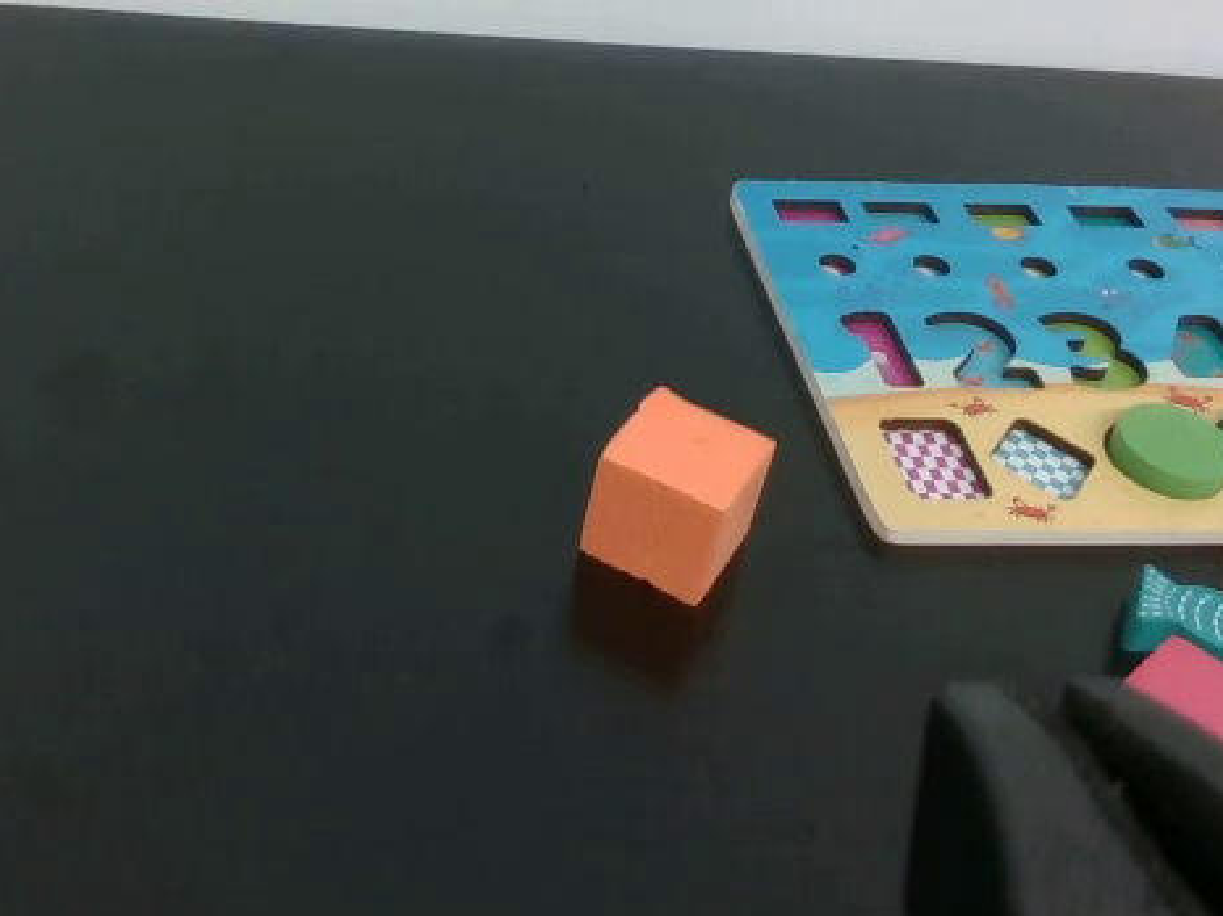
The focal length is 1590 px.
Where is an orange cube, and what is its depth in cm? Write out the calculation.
Location: (678, 481)
Edges: (635, 575), (713, 414)
Apparent size = sqrt((713 - 635)^2 + (575 - 414)^2) = 179 px
Real size ≈ 4.5 cm
Distance = focal length * real size / apparent size = 1590 * 4.5 / 179 = 40.0 cm
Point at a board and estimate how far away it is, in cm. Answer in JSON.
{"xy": [980, 332], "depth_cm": 49.8}
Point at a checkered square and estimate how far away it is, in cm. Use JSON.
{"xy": [935, 458], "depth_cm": 44.5}
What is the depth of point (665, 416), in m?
0.400
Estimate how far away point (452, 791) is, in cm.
34.1
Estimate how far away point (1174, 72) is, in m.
0.704
